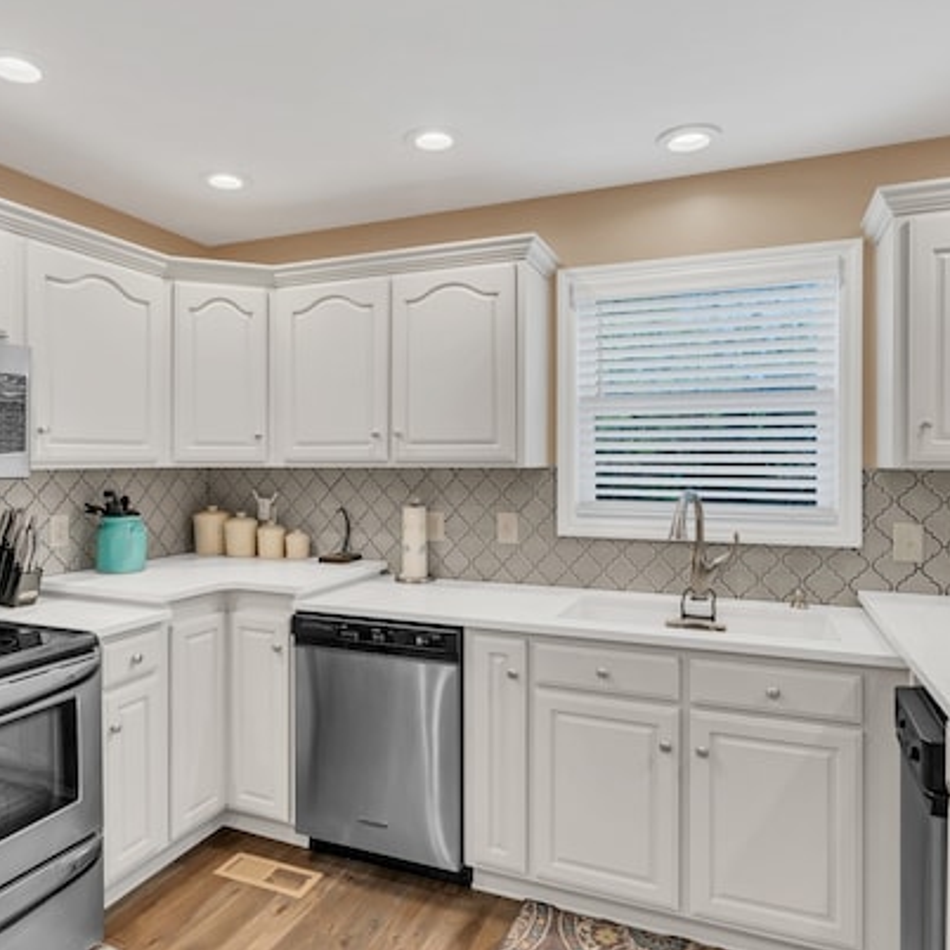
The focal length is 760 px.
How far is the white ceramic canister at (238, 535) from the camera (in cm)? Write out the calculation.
Endpoints: (240, 512), (240, 558)
Physical size: about 21.2 cm
Apparent size = 558 - 512 = 46 px
Depth = focal length * physical size / apparent size = 760 * 21.2 / 46 = 350.3 cm
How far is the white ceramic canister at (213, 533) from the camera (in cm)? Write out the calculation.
Endpoints: (210, 505), (210, 556)
Physical size: about 24.0 cm
Apparent size = 556 - 505 = 51 px
Depth = focal length * physical size / apparent size = 760 * 24.0 / 51 = 357.6 cm
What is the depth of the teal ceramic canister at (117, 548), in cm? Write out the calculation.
Endpoints: (121, 515), (121, 574)
Physical size: about 23.1 cm
Apparent size = 574 - 515 = 59 px
Depth = focal length * physical size / apparent size = 760 * 23.1 / 59 = 297.6 cm
